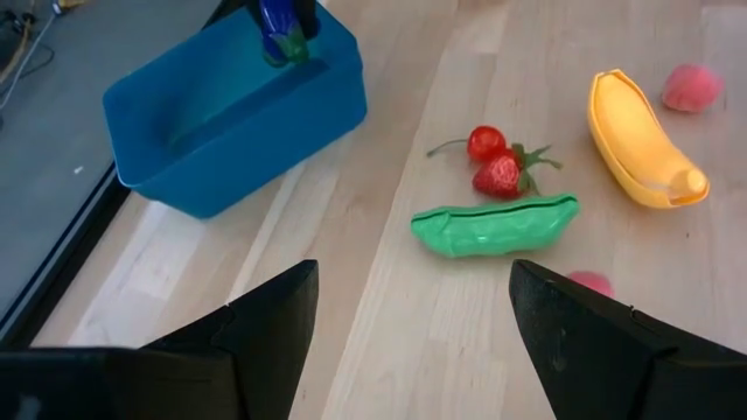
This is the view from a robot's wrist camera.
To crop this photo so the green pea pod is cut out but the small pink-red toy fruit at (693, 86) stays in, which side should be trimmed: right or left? left
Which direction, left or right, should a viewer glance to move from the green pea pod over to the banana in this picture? right
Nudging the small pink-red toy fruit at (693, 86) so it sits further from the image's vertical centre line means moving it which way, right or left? right
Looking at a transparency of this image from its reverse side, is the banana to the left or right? left
